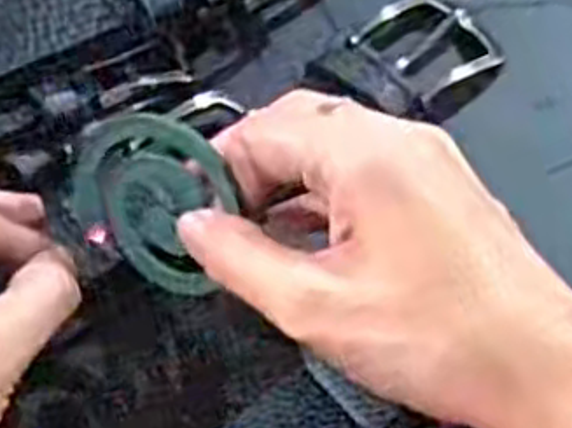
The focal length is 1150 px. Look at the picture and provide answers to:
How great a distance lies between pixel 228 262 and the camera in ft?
1.054

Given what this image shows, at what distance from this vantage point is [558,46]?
0.481m

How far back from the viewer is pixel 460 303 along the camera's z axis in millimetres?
289

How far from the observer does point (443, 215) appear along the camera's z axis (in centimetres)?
29.8

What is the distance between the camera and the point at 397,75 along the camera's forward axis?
44.3 centimetres

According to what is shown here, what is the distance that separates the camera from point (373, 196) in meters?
0.300

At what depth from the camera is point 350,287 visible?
29.6cm

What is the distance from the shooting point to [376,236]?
29.7cm

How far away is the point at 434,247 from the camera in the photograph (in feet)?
0.963
